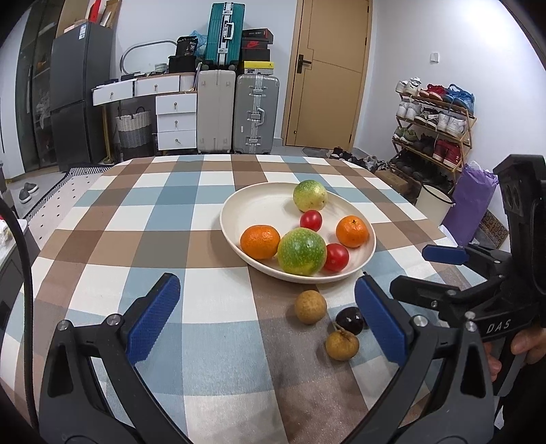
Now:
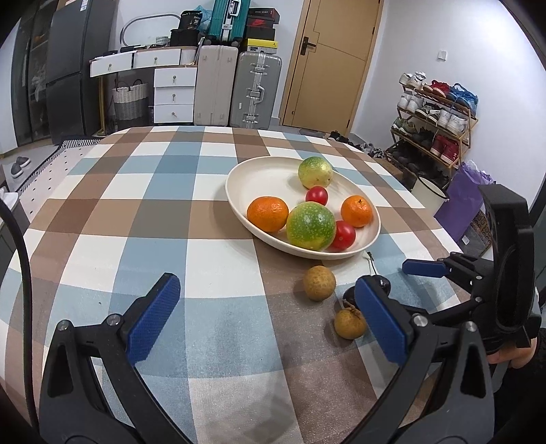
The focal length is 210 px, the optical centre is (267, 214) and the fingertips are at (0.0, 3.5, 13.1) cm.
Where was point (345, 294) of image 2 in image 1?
[337, 316]
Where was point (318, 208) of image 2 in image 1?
[306, 234]
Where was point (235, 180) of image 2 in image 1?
[230, 209]
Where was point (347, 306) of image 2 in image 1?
[338, 329]
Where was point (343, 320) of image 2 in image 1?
[333, 343]
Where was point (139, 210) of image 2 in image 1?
[141, 241]
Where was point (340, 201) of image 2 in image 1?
[335, 223]
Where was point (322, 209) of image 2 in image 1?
[310, 235]
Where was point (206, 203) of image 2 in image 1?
[204, 232]
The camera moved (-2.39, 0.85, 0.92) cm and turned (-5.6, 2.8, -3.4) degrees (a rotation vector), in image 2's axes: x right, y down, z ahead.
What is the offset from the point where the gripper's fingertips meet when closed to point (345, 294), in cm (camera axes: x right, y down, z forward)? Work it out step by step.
Match in image 1: (337, 316)
Lens distortion: noticeable, but triangulation still works here
With the camera's turn undone = (337, 316) rotated by (5.6, -2.8, 3.4) degrees = (318, 294)
Parallax in x = 318 - 345 = -27 px
Pixels from centre = 318 - 267 = 51 px
Depth = (focal length * move right - pixels from centre * move ahead) / parallax = (210 * (-2.39) - 51 * 0.92) / (-27) = (-501.9 - 46.92) / (-27) = -548.82 / (-27) = 20.3 cm
Right of the camera: about 8.4 cm
Down from the camera: about 8.6 cm
From the fingertips = (right, down, depth) - fingertips = (8.4, 8.6, 20.3) - (0.0, 3.5, 13.1) = (8.4, 5.1, 7.2) cm
Between the fingers? no
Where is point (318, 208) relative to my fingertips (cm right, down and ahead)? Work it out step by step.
Match in image 1: (306, 234)
Lens distortion: small
With the camera's turn undone = (306, 234) rotated by (5.6, -2.8, 3.4) degrees = (295, 215)
Parallax in x = 295 - 318 = -23 px
Pixels from centre = 295 - 267 = 28 px
Depth = (focal length * move right - pixels from centre * move ahead) / parallax = (210 * (-2.39) - 28 * 0.92) / (-23) = (-501.9 - 25.76) / (-23) = -527.66 / (-23) = 22.9 cm
Right of the camera = (x - centre x) * depth / focal length = (318 - 267) * 22.9 / 210 = 5.6 cm
Down from the camera = (y - centre y) * depth / focal length = (208 - 214) * 22.9 / 210 = -0.7 cm
From the fingertips = (right, down, depth) - fingertips = (5.6, -0.7, 22.9) - (0.0, 3.5, 13.1) = (5.6, -4.2, 9.8) cm
Between the fingers? no
